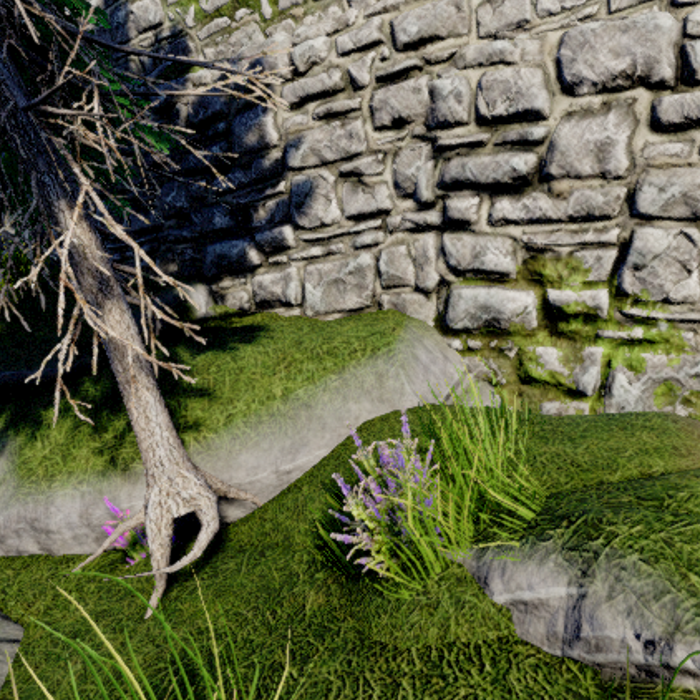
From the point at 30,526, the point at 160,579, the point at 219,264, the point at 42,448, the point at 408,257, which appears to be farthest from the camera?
the point at 219,264

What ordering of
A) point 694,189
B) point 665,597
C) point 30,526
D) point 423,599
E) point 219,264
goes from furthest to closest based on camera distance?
point 219,264 > point 30,526 > point 694,189 > point 423,599 > point 665,597

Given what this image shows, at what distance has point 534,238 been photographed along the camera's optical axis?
4.82 metres

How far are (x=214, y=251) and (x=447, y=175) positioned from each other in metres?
3.05

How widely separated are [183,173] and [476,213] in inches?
148

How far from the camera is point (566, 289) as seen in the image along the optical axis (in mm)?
4761

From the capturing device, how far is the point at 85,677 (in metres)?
3.03

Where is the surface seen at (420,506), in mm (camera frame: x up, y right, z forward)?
(-750, 345, 2502)

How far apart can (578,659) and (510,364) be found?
135 inches

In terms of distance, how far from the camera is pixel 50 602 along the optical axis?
12.9 feet

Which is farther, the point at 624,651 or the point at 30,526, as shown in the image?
the point at 30,526

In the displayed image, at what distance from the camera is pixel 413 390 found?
456cm

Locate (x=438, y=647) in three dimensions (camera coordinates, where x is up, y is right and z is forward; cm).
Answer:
(-131, 40, 228)

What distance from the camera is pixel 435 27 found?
16.7 feet

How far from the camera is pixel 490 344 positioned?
203 inches

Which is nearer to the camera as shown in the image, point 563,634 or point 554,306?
point 563,634

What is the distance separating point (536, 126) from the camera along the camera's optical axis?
15.2ft

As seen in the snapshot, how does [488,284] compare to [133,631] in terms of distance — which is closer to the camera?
[133,631]

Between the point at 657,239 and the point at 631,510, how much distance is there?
123 inches

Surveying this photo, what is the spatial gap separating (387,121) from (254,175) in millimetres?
1713

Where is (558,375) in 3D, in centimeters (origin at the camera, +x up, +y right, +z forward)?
(-25, 200, 491)

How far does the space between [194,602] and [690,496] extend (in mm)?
2916

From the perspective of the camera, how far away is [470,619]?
2298mm
